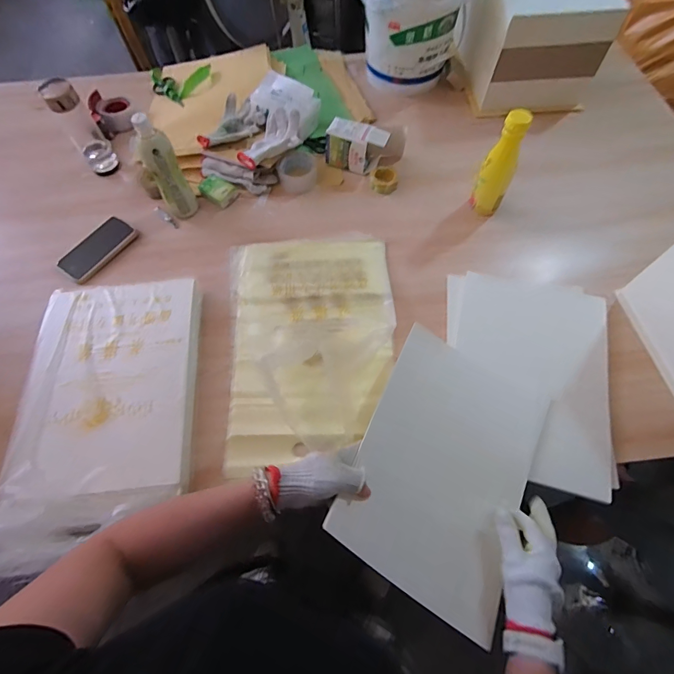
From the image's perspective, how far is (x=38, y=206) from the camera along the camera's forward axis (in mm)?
903

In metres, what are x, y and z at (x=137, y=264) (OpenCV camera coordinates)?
(-0.421, -0.151, 0.797)

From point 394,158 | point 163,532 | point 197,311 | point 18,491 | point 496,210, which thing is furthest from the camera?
point 394,158

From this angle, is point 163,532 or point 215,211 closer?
point 163,532

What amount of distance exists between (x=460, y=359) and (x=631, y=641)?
114.2 cm

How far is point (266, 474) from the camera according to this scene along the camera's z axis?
434 millimetres

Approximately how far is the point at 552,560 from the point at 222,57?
1289 mm

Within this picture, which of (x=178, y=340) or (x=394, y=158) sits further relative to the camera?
(x=394, y=158)

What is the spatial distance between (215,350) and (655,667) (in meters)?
1.458

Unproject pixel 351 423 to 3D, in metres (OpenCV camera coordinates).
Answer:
(0.024, 0.142, 0.614)

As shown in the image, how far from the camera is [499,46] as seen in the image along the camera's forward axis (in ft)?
2.768

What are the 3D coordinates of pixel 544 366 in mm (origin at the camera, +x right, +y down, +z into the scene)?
(356, 51, 645)

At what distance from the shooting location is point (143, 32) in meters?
1.874

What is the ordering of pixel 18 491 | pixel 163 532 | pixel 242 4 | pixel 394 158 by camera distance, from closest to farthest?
pixel 163 532 → pixel 18 491 → pixel 394 158 → pixel 242 4

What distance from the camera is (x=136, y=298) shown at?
708 mm

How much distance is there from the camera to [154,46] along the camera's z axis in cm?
190.8

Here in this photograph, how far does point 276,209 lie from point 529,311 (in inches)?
22.37

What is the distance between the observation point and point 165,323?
2.237ft

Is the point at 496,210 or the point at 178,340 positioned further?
the point at 496,210

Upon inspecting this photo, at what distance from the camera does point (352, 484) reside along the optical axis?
0.431 meters

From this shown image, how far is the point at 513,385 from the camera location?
642mm

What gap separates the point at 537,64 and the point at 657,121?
333 millimetres

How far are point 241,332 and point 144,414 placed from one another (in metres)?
0.214
